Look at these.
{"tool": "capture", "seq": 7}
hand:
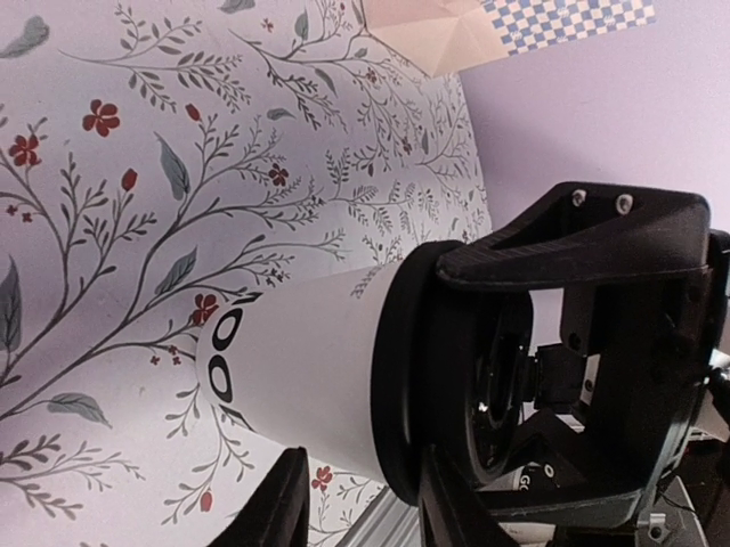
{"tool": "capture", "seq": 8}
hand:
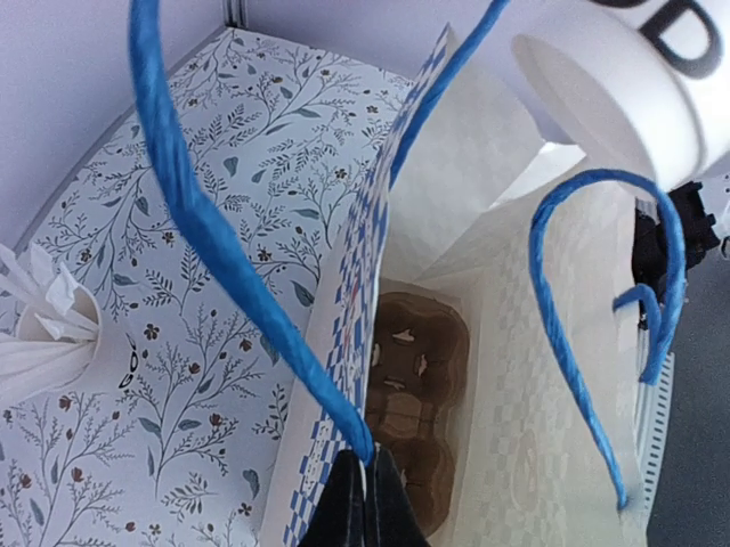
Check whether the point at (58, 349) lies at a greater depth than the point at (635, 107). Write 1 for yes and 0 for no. 1
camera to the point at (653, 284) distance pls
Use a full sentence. The distance from the camera to the point at (653, 284) comes out to 42.6 centimeters.
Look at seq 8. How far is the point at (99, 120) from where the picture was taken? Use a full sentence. Measured from the camera, the point at (99, 120) is 43.8 centimeters away.
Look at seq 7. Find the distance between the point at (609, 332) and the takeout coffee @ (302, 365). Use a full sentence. The distance from the point at (609, 332) to the takeout coffee @ (302, 365) is 11.7 centimeters.
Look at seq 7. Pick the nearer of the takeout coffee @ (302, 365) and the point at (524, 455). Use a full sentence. Of the takeout coffee @ (302, 365) and the point at (524, 455), the camera is closer to the takeout coffee @ (302, 365).
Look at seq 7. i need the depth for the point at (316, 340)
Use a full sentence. As far as I can tell, the point at (316, 340) is 11.4 centimeters from the camera.
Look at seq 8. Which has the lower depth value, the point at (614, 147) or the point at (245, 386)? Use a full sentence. The point at (614, 147) and the point at (245, 386) differ in depth, and the closer of them is the point at (614, 147).
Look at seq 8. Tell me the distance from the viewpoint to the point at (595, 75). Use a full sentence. Measured from the camera, the point at (595, 75) is 6.7 centimeters away.
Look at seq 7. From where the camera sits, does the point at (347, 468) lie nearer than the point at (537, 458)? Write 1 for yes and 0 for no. 1
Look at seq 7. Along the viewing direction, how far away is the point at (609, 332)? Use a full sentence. The depth of the point at (609, 332) is 13.1 centimeters.
